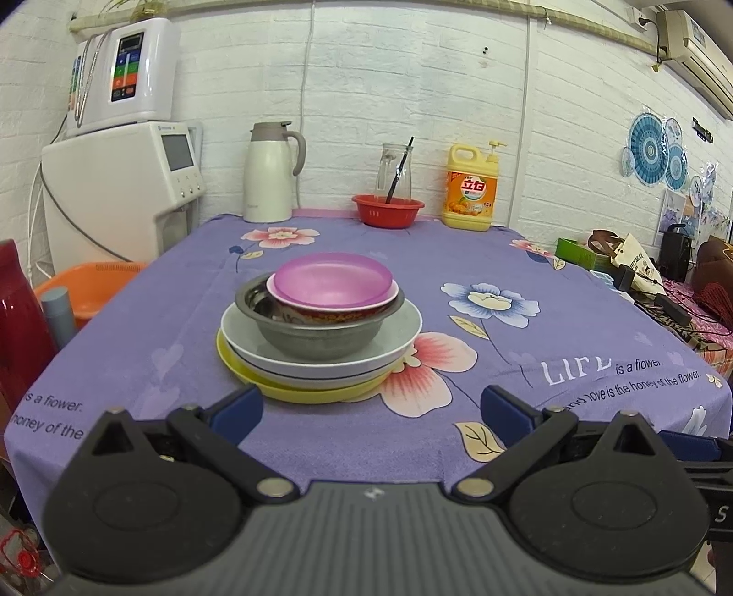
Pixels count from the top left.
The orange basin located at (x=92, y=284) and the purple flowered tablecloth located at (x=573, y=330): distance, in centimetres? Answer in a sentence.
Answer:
The direct distance between the orange basin located at (x=92, y=284) and the purple flowered tablecloth located at (x=573, y=330) works out to 101.1 cm.
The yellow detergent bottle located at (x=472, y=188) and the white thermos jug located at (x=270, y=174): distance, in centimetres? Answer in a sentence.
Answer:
The direct distance between the yellow detergent bottle located at (x=472, y=188) and the white thermos jug located at (x=270, y=174) works out to 51.5 cm.
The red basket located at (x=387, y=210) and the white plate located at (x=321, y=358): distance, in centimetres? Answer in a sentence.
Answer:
The direct distance between the red basket located at (x=387, y=210) and the white plate located at (x=321, y=358) works out to 59.0 cm.
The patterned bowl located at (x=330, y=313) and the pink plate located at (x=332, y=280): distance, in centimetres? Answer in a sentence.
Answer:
The direct distance between the patterned bowl located at (x=330, y=313) and the pink plate located at (x=332, y=280) works out to 6.0 cm.
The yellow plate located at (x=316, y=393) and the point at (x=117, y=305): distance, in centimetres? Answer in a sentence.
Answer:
The direct distance between the yellow plate located at (x=316, y=393) and the point at (x=117, y=305) works out to 31.6 cm.
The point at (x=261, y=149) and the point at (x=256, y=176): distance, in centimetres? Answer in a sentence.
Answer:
The direct distance between the point at (x=261, y=149) and the point at (x=256, y=176) works out to 6.7 cm.
